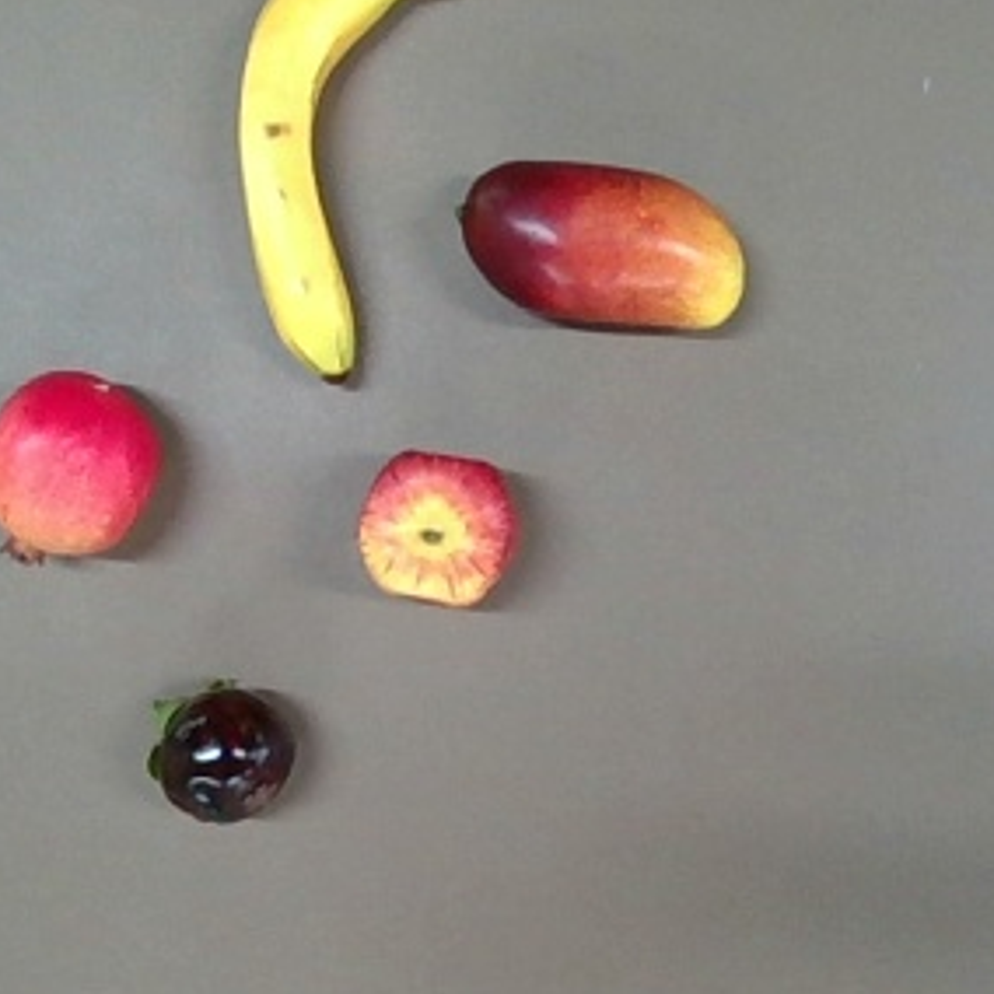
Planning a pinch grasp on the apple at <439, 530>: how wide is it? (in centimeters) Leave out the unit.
6.6
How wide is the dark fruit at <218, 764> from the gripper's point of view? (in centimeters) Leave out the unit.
6.3
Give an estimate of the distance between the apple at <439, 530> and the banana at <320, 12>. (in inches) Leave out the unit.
8.9
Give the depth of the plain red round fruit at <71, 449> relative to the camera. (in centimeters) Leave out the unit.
56.2
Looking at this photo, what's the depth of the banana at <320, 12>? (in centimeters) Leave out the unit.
57.2
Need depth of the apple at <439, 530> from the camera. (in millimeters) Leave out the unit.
562
